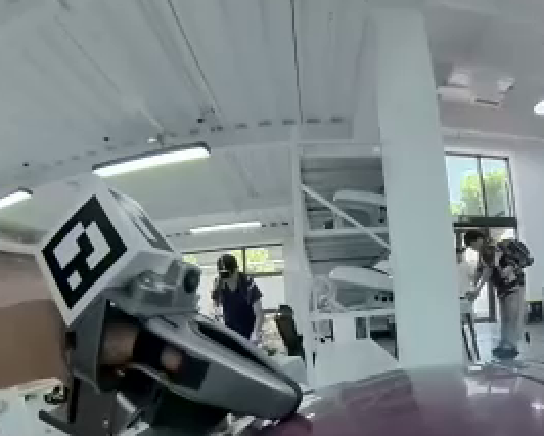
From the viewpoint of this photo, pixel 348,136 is 3.27 m away.
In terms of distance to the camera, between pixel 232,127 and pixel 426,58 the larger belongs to pixel 232,127.
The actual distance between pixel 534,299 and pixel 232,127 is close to 6.95 m.
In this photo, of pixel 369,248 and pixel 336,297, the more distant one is pixel 369,248.
